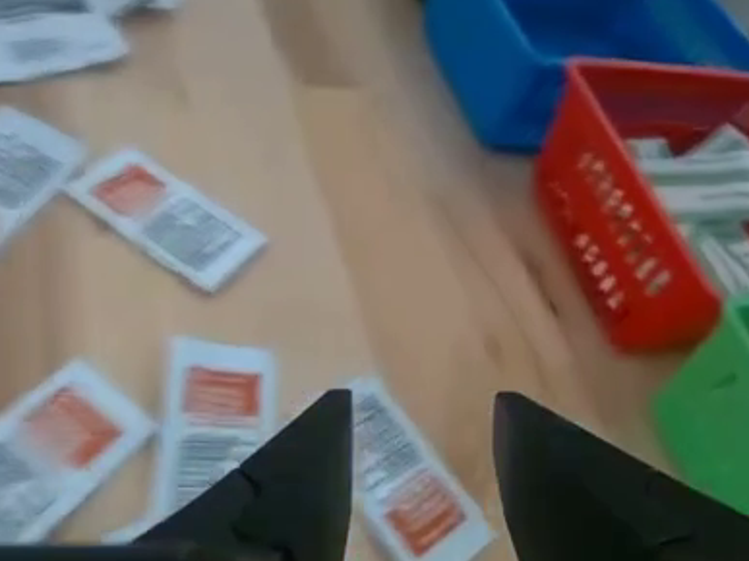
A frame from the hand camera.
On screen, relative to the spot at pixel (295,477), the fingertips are higher.
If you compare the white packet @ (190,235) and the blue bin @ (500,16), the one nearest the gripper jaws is the white packet.
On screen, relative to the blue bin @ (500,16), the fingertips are lower.
